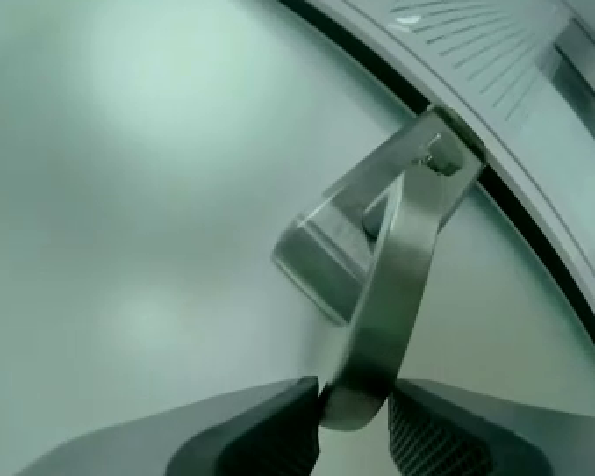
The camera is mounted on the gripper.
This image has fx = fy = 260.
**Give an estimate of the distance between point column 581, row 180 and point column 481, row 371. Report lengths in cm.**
Roughly 33.7 cm.

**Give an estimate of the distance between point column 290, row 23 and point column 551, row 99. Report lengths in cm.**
Roughly 43.5 cm.

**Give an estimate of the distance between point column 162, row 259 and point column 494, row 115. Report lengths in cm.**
Roughly 29.5 cm.

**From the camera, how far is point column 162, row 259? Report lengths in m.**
0.139 m.

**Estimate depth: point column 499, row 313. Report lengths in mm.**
Estimated at 175 mm.

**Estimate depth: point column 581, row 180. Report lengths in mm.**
245 mm, roughly.

